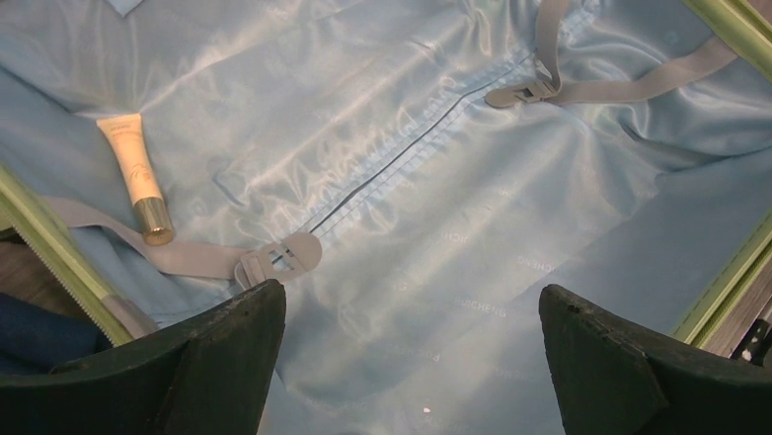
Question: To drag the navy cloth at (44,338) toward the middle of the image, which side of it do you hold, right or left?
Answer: right

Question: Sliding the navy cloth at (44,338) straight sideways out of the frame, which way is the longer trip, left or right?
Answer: right

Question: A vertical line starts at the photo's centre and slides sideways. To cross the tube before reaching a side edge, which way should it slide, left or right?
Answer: left

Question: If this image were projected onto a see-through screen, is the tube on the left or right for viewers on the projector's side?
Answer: left

